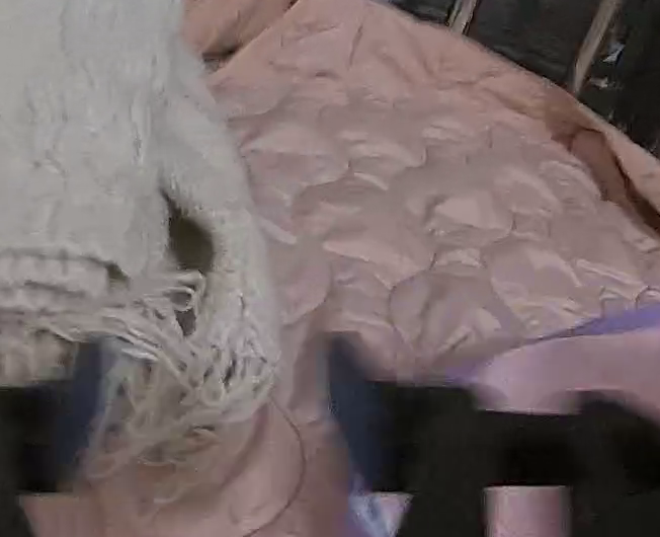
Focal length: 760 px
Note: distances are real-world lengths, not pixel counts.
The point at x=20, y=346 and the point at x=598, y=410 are 214 mm apart.
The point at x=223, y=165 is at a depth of 342 mm.
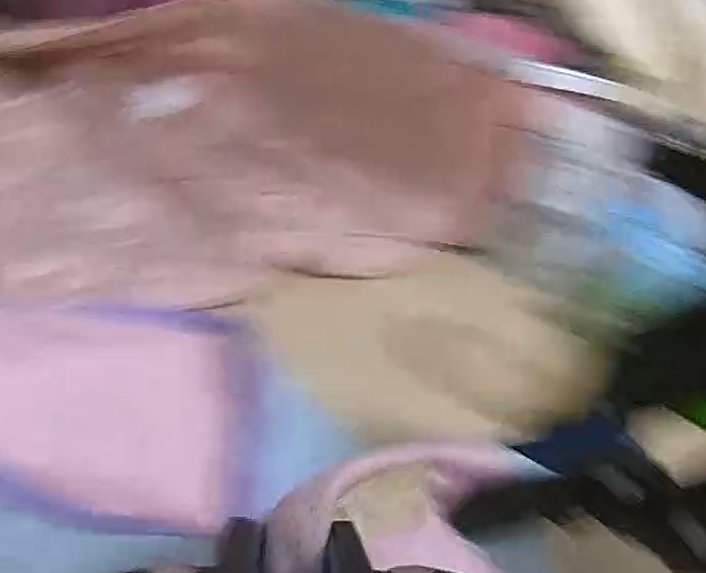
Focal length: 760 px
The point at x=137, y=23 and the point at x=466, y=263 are 348 mm apart.
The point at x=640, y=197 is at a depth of 584 mm.
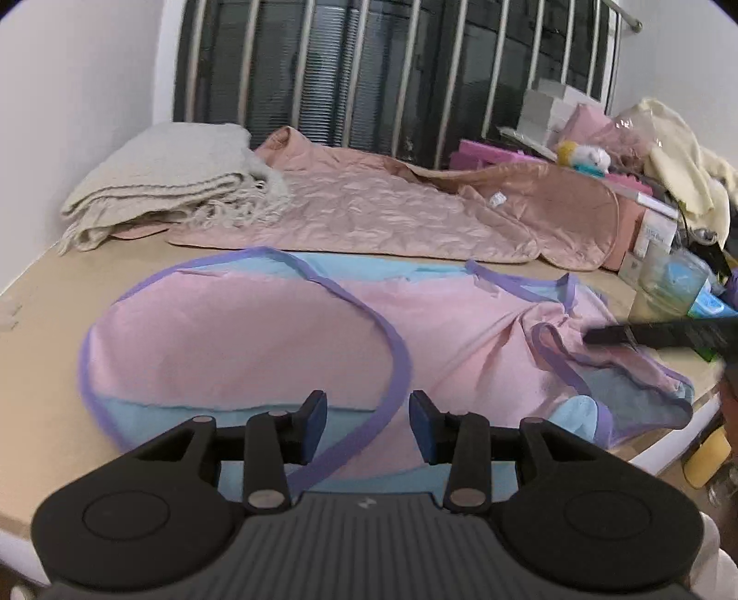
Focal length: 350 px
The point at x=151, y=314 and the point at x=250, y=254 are 137 mm apart.
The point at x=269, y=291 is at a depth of 307 mm.
